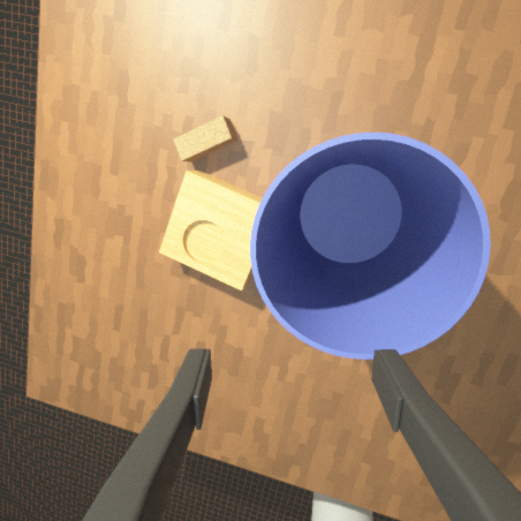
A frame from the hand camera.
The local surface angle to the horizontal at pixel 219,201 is 0 degrees.
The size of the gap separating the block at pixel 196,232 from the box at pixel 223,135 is 12 mm.
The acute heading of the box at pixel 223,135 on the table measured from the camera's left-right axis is 22 degrees.
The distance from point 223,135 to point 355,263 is 191 mm.
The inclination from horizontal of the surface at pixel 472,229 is 90 degrees.
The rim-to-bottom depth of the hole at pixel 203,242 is 6 mm.
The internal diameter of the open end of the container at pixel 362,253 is 121 mm.
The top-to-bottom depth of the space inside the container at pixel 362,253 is 197 mm.
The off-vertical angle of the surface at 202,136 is 90 degrees.
